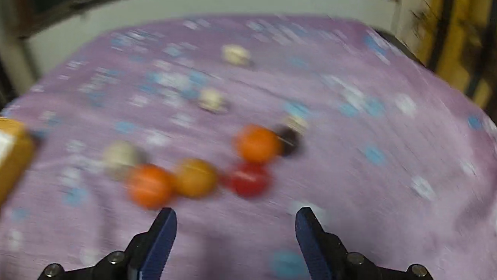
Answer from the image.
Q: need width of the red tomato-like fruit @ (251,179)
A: Approximately 2.7 cm.
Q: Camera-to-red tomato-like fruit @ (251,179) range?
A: Approximately 16.1 cm.
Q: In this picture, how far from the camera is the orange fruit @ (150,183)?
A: Approximately 15.7 cm.
